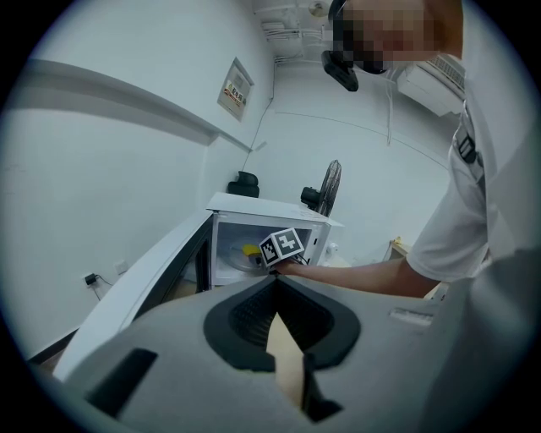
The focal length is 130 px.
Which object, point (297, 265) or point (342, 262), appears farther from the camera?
point (342, 262)

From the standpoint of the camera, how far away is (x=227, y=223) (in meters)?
0.572

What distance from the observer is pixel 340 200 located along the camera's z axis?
5.042 feet

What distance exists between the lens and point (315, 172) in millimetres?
1553

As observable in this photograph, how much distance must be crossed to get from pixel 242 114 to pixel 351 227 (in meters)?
1.931

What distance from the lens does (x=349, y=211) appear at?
1532 mm

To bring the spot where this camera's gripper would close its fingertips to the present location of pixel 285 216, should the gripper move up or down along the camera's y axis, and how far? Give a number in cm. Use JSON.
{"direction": "up", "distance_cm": 4.6}

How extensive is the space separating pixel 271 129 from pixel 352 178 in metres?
1.264

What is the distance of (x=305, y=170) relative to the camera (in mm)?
1582

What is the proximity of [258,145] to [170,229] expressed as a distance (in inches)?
58.14

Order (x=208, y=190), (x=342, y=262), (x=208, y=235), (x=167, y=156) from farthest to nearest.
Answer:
(x=208, y=190) → (x=167, y=156) → (x=342, y=262) → (x=208, y=235)

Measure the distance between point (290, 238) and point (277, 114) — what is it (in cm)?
191.2

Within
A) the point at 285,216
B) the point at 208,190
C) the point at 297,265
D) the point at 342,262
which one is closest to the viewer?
the point at 297,265

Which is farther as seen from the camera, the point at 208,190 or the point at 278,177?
the point at 278,177

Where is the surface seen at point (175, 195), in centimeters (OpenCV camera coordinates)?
(-83.0, -15.7, 92.6)

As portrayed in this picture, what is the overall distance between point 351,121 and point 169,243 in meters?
2.067

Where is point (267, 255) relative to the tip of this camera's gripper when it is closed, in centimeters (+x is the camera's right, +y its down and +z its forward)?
(-2.2, 4.7, 19.0)

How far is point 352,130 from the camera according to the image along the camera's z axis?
1.328 m

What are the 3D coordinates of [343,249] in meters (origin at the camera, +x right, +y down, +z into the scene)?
(0.996, 0.494, 1.643)

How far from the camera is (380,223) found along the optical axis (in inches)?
56.83

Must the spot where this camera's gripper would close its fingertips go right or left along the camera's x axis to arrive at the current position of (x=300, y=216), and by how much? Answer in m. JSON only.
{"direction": "right", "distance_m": 0.080}

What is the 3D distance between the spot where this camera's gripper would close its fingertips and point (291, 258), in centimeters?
22.0

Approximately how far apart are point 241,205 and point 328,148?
61.87 inches

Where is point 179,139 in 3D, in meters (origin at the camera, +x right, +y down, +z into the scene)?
(-0.735, -0.585, 0.788)

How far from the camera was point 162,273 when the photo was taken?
81 mm

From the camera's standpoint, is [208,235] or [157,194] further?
[157,194]

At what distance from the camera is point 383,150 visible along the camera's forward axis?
1261 mm
